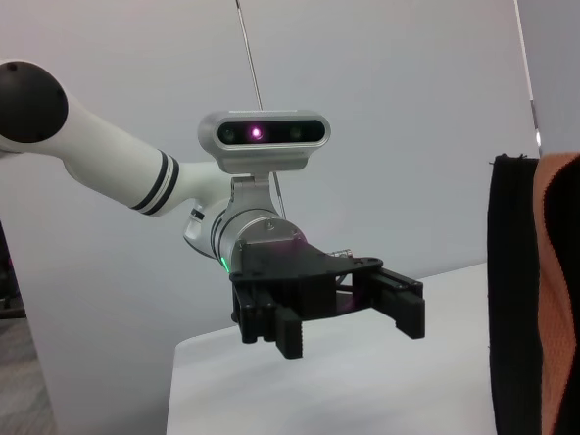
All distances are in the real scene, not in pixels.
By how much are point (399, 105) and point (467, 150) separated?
0.442ft

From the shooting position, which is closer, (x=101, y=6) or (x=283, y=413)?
(x=283, y=413)

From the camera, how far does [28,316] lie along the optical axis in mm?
883

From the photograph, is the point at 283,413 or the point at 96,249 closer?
the point at 283,413

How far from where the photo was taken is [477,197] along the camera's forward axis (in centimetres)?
95.9

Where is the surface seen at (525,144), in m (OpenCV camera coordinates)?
(0.381, -0.118, 0.960)

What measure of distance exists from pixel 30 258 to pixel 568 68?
0.83m

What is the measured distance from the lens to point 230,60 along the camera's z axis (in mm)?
881

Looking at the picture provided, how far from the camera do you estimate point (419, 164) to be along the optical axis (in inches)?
36.99

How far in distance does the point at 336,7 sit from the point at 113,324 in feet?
1.92

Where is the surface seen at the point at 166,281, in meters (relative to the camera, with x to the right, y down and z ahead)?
(-0.189, 0.098, 0.908)

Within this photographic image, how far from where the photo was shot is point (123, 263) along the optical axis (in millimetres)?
896

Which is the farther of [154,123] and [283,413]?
[154,123]

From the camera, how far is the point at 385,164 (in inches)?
36.66

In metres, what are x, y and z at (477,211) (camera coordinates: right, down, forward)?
(0.304, -0.010, 0.962)

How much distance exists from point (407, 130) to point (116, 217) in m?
0.46

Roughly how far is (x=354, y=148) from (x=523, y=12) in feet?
1.09

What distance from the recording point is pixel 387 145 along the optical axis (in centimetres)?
92.8

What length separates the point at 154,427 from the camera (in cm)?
93.3

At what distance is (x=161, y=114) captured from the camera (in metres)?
0.88

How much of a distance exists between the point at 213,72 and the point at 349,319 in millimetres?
411
